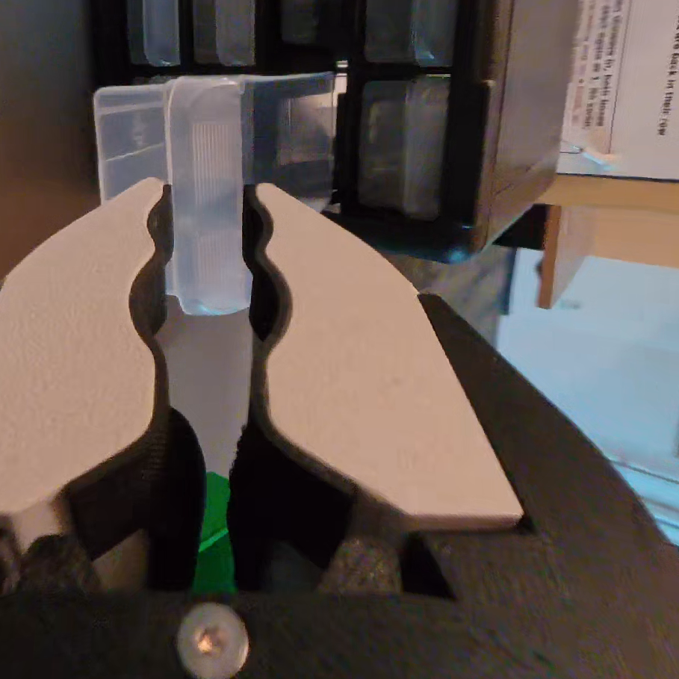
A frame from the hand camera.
Could you estimate how far pixel (x=277, y=152) is from the camera in metres?
Approximately 0.201 metres.
Does pixel (x=22, y=503) sit beyond the 0.043 metres mark from the camera? (Y/N)
Y.
Is pixel (x=160, y=106) or is pixel (x=650, y=450) the farther one from the camera?
Pixel (x=650, y=450).
Please give distance of pixel (x=22, y=503) from pixel (x=160, y=106). (in metres)
Approximately 0.104 metres.
